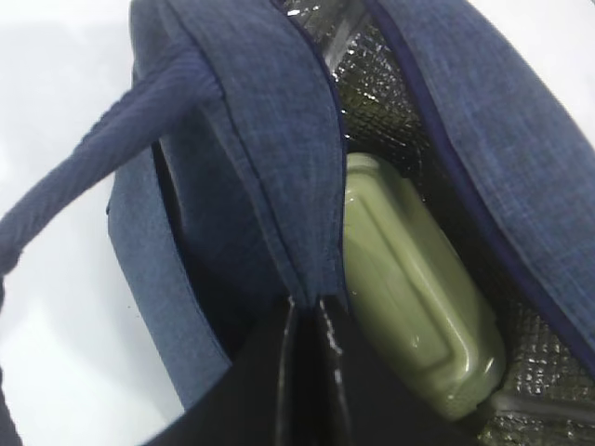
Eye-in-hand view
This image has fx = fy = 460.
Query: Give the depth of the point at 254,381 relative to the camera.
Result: 0.084 m
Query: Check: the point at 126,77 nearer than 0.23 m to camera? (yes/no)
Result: no
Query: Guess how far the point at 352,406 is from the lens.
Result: 0.076 m
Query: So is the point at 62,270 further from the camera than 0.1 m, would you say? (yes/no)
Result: yes
